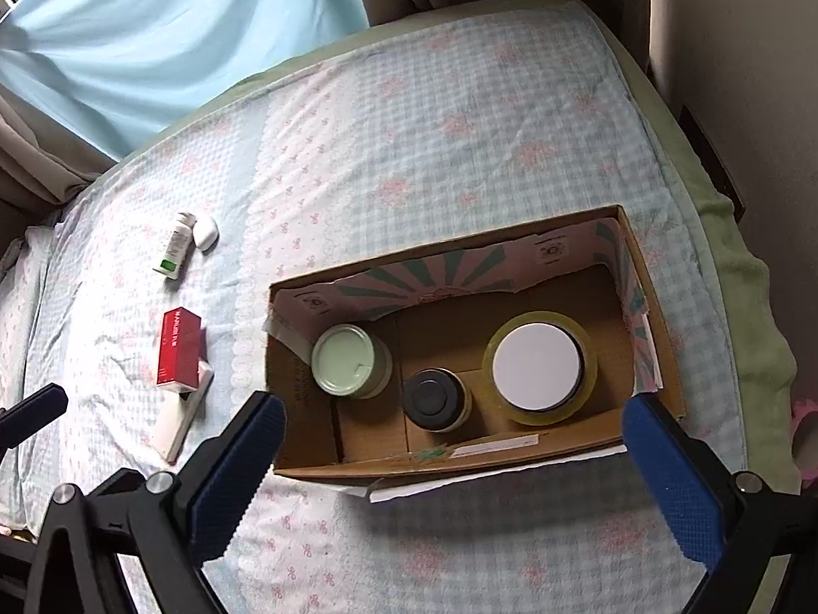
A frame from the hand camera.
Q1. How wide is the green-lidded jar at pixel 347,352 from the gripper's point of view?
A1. 8.0 centimetres

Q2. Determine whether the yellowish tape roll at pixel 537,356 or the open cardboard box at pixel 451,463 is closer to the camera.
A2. the open cardboard box

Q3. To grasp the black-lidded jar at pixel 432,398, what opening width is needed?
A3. 5.5 centimetres

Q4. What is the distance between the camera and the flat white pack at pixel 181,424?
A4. 41.7 centimetres

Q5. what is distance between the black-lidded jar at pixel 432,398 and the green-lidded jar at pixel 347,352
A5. 9.5 centimetres

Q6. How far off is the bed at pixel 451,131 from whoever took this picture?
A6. 48.3 centimetres

